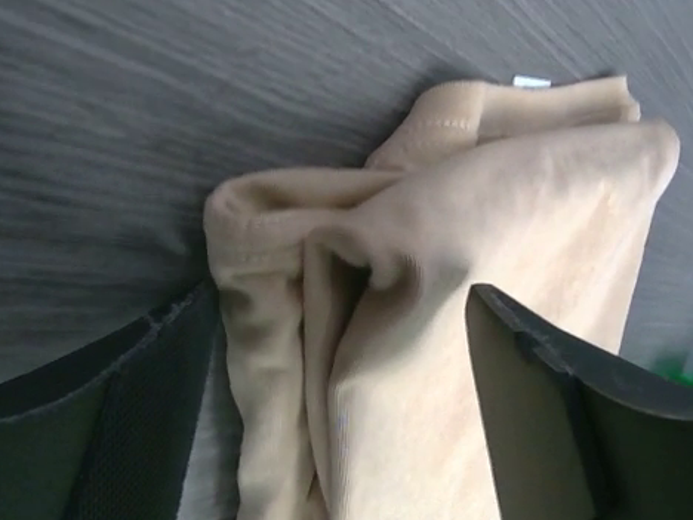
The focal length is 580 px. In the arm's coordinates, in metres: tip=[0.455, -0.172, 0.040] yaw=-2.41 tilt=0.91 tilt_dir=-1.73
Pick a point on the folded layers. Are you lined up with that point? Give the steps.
Folded layers: pixel (341, 457)
Going straight down, the gripper lands at: (343, 293)
Error right in the image ~ -0.011 m
Error up in the image ~ -0.039 m
Image right, in the arm's axes = (cos(yaw), sin(yaw)) = (cos(-2.41), sin(-2.41)) = (-0.744, -0.668)
Image up, in the arm's axes = (-sin(yaw), cos(yaw)) = (0.668, -0.744)
Move = error right * image right + error up * image up = -0.011 * (-0.744, -0.668) + (-0.039) * (0.668, -0.744) = (-0.018, 0.036) m
Target = tip + move = (0.455, -0.172) + (-0.018, 0.036) = (0.437, -0.136) m
Distance to move = sqrt((-0.018)**2 + 0.036**2) = 0.040 m
Lined up (within 0.02 m)? 0.040 >= 0.02, so no
